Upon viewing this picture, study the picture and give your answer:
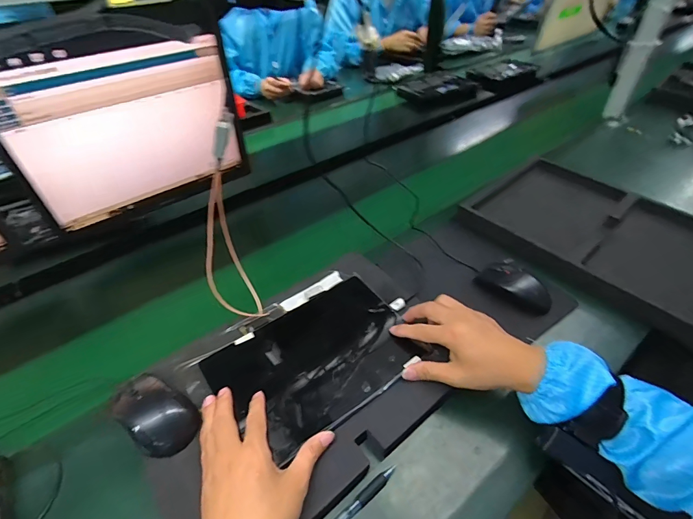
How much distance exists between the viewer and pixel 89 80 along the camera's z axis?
21.42 inches

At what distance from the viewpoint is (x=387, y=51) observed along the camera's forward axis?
57.69 inches

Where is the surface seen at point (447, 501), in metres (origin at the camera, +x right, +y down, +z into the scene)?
(0.105, 0.253, 0.386)

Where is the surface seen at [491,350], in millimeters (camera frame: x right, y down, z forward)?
(166, 104, 424)

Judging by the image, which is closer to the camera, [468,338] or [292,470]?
[292,470]

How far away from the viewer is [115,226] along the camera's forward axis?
29.35 inches

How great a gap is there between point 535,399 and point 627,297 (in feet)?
0.89

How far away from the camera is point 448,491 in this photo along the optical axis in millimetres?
392

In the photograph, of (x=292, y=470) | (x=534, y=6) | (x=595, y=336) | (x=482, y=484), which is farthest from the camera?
(x=534, y=6)

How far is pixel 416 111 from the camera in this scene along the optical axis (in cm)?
126.7

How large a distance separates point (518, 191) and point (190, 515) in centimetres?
79.5

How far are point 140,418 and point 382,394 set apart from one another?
268 millimetres

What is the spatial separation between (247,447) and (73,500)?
7.75 inches

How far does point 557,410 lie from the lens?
38.8 cm

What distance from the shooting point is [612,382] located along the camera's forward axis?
37.3 centimetres

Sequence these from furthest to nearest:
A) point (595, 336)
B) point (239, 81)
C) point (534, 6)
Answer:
point (534, 6) > point (239, 81) > point (595, 336)

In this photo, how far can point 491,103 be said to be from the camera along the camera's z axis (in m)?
1.31

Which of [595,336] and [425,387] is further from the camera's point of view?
[595,336]

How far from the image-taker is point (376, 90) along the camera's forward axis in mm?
1287

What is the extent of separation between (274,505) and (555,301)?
0.47 meters

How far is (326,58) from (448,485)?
4.659ft

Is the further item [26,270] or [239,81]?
[239,81]

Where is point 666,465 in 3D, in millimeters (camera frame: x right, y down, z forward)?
(305, 197, 353)
